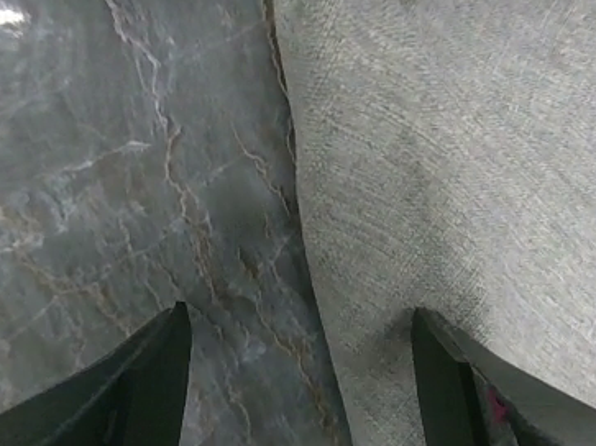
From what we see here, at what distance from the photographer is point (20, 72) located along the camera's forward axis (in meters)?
0.140

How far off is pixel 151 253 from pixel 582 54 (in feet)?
0.478

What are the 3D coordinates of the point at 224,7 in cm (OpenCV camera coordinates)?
(-1.8, -5.2, 15.6)

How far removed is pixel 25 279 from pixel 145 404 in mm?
54

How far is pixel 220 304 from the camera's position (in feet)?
0.531

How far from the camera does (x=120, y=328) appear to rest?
0.501 feet

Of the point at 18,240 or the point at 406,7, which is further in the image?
the point at 406,7

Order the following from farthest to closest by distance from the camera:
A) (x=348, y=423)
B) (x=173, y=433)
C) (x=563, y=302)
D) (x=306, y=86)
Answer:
1. (x=563, y=302)
2. (x=348, y=423)
3. (x=306, y=86)
4. (x=173, y=433)

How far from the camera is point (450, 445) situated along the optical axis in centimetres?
11.2

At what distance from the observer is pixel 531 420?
0.271 ft

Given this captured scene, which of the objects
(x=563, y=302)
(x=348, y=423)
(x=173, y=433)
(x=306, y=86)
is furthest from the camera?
(x=563, y=302)

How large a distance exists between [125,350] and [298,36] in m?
0.077

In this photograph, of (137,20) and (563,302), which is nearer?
(137,20)

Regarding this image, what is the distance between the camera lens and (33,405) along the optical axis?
0.302 ft

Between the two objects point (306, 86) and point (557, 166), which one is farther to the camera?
point (557, 166)

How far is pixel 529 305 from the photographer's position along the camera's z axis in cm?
19.5

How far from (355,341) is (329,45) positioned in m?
0.074

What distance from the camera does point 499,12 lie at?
0.187m

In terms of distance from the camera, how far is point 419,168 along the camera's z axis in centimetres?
16.4

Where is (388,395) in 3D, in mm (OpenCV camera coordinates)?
(24, 45, 167)

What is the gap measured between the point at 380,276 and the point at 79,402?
0.089 meters

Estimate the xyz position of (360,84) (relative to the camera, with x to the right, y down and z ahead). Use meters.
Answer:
(0.015, -0.032, 0.150)

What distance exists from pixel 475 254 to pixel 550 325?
39 millimetres
